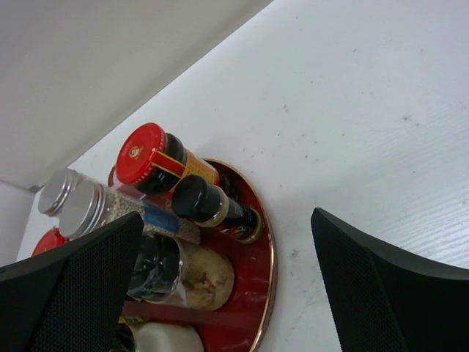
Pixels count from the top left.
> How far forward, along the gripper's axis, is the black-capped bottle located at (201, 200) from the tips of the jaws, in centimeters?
approx. 6.3 centimeters
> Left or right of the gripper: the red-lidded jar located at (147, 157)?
left
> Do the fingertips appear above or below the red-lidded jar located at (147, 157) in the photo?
below
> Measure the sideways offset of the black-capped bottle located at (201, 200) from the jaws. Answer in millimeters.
23 millimeters to the left
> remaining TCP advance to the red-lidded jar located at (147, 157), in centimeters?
approx. 10.2 centimeters
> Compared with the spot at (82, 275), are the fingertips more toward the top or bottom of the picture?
top
